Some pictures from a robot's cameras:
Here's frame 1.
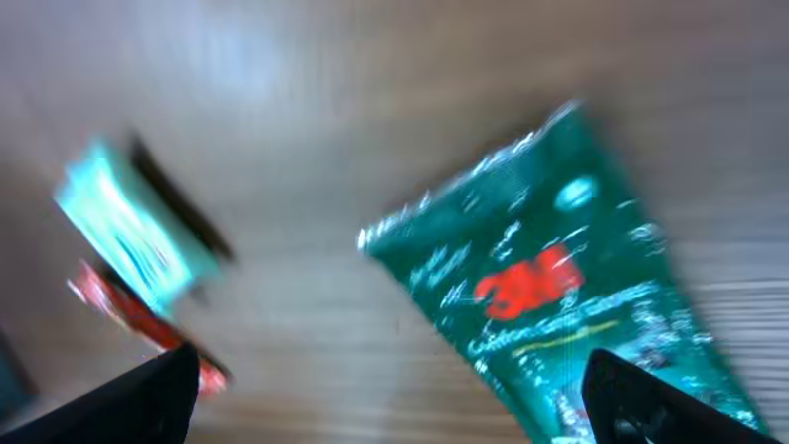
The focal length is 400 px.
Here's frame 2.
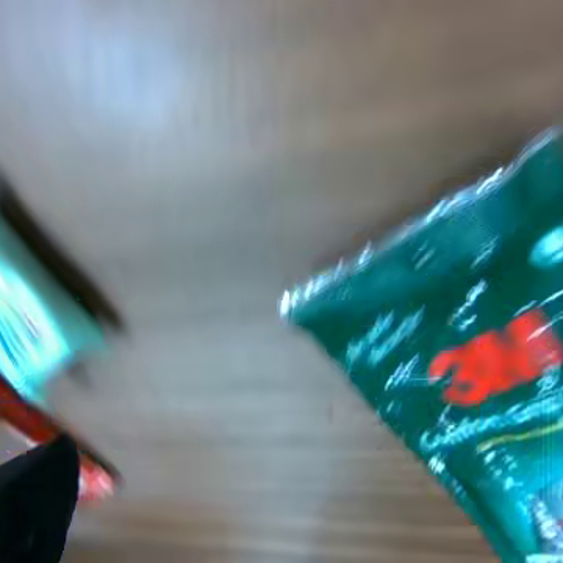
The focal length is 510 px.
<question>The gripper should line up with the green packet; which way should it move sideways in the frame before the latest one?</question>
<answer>Right.</answer>
